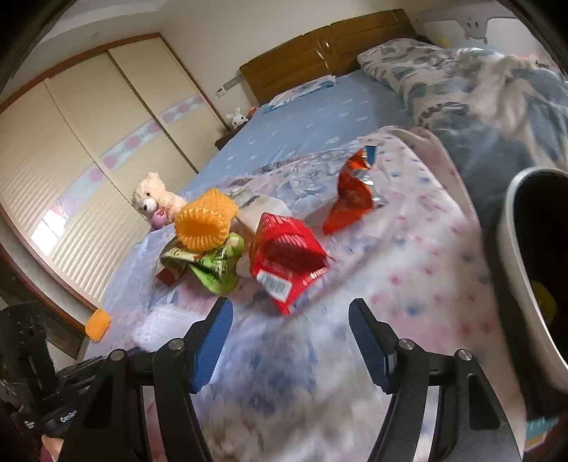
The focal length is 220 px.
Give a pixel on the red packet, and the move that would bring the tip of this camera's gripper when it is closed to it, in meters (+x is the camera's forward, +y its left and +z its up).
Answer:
[284, 256], offset (0.045, 0.005, 0.027)

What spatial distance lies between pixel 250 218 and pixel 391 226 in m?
0.16

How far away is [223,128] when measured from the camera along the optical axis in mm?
2310

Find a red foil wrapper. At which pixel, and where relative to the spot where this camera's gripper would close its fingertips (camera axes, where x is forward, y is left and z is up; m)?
(351, 195), offset (0.068, -0.058, 0.082)

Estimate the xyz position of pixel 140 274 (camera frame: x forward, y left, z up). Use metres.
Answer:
(0.434, 0.356, -0.072)

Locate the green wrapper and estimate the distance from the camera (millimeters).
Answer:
(213, 267), 230 millimeters

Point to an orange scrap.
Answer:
(98, 323)

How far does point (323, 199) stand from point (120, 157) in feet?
5.83

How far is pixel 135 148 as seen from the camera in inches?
52.93

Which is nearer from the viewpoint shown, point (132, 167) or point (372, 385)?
point (372, 385)

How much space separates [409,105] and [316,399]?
66.1 centimetres

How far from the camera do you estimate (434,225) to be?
5.99 inches

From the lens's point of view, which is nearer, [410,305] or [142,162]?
[410,305]

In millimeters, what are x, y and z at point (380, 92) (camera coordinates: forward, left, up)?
(758, -417, 692)

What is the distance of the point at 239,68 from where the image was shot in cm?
172.7

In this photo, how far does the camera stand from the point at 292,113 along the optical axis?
3.717ft

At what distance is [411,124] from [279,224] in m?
0.52

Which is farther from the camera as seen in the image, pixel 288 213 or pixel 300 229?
pixel 288 213

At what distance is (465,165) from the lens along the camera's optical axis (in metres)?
0.18

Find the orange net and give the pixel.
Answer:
(206, 220)

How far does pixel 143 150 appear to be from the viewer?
1421 millimetres

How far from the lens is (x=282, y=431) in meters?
0.10
